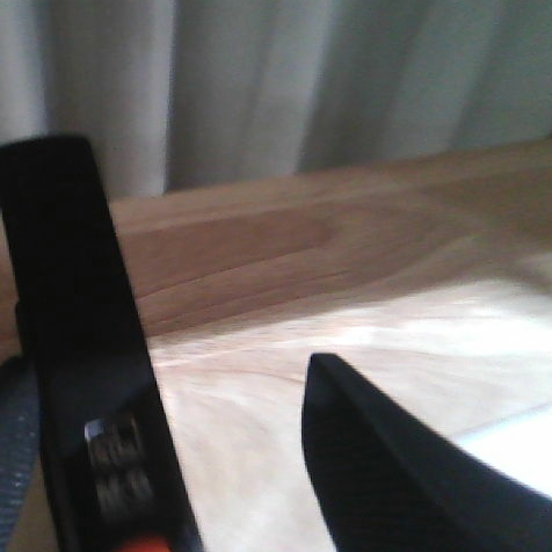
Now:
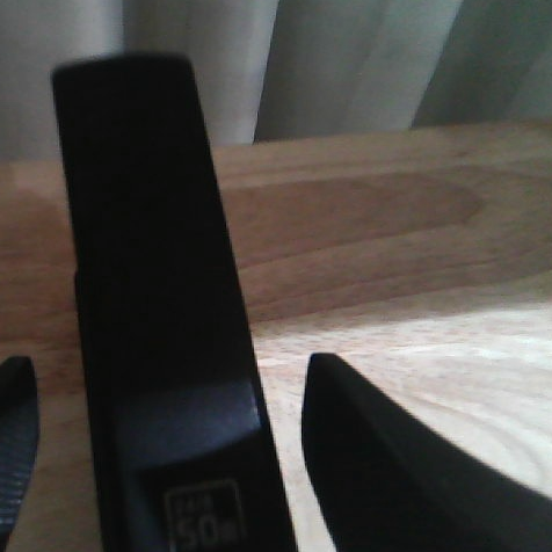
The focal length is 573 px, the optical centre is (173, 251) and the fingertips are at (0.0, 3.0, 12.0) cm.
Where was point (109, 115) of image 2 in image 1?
[36, 183]
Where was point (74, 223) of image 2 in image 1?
[14, 266]
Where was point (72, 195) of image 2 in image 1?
[12, 245]
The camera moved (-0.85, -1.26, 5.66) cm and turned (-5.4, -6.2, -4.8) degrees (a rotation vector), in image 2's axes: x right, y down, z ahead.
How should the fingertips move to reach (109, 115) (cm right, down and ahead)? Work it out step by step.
Same point in image 1: (36, 183)
Lens distortion: small
With the camera's turn undone = (36, 183) rotated by (5.4, 6.2, 4.8) degrees = (107, 121)
Disparity in y = 121 − 115 = 6 px, too small to triangulate
Depth ≈ 13.6 cm
Right of the camera = (x − centre x) × depth ÷ focal length = (109 − 173) × 13.6 ÷ 573 = -1.5 cm
Down from the camera = (y − centre y) × depth ÷ focal length = (115 − 251) × 13.6 ÷ 573 = -3.2 cm
Offset = (right, down, depth) − fingertips = (-1.5, -3.2, 13.6) − (0.0, 3.0, 12.0) = (-1.5, -6.2, 1.6) cm
Would closing now pinch that exact spot? no
